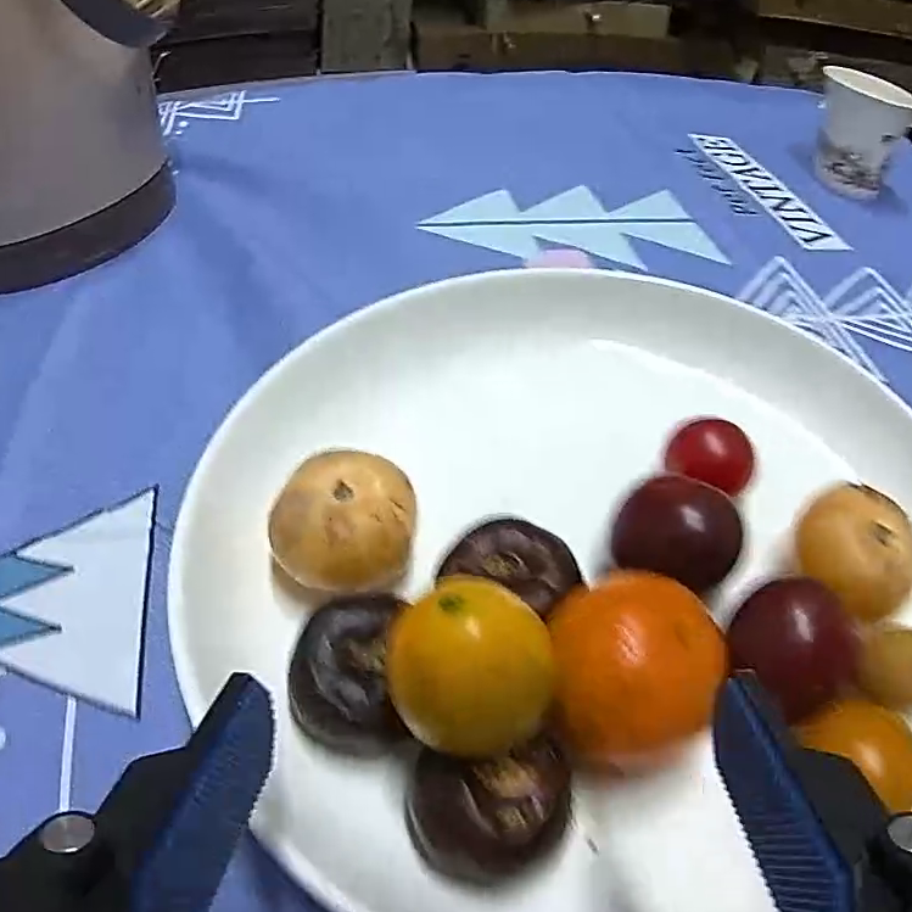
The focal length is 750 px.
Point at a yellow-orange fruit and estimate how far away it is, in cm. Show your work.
Pixel: (470, 665)
Edges: (403, 722), (539, 620)
Apparent size = sqrt((539 - 403)**2 + (722 - 620)**2) = 170 px
Physical size ~ 3.6 cm
Depth = focal length * physical size / apparent size = 750 * 3.6 / 170 = 15.9 cm
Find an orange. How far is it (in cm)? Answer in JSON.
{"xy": [638, 659], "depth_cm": 16.3}
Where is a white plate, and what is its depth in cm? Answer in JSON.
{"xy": [516, 379], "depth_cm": 28.0}
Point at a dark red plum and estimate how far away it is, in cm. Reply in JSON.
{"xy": [795, 647], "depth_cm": 17.5}
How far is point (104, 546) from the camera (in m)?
0.234
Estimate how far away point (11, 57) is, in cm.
26.2
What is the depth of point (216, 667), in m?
0.175
